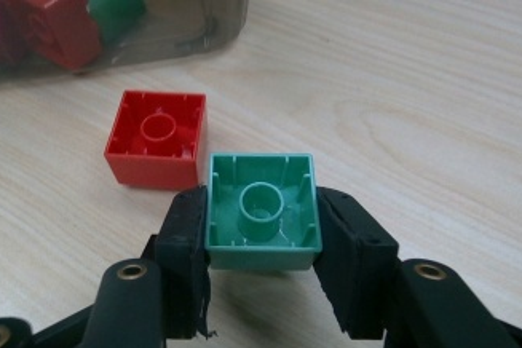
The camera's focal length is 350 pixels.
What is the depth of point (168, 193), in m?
0.137
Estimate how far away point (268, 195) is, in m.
0.094
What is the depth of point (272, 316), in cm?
11.4
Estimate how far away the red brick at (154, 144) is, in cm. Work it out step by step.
Real size ≈ 3.7 cm
Opposite edges: (152, 189), (157, 92)
Size in pixels = √((157 − 152)² + (189 − 92)²) = 97 px
Distance = focal length × real size / size in pixels = 350 × 3.7 / 97 = 13.4 cm
